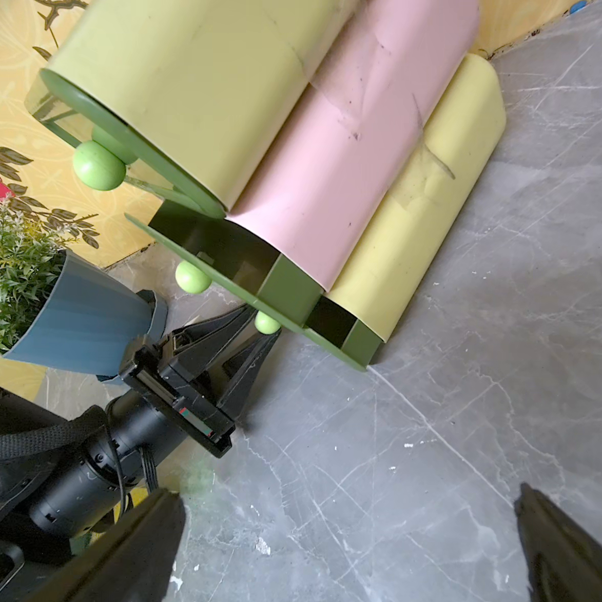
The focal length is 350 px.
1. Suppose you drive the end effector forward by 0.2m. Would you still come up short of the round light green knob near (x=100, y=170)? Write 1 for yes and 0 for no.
0
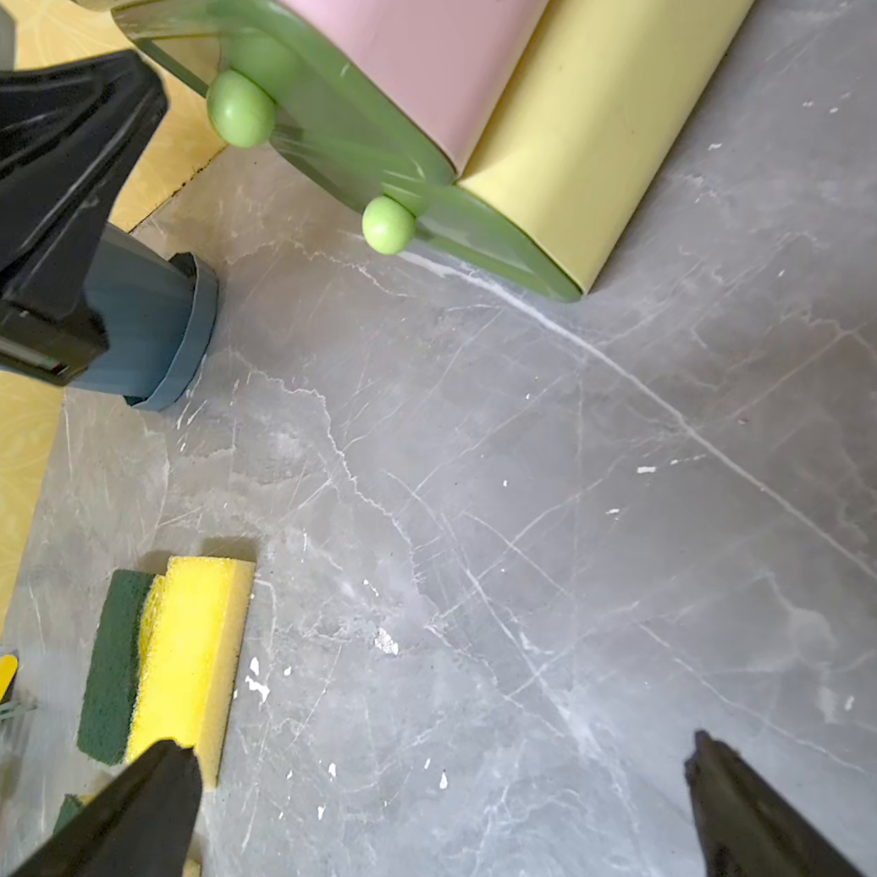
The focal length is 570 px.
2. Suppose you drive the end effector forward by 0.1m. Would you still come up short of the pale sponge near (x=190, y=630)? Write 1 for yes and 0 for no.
1
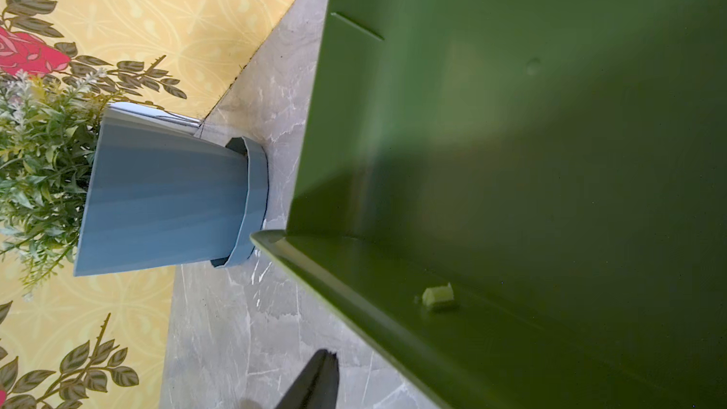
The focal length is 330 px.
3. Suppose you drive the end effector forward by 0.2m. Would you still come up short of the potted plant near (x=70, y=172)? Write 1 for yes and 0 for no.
0
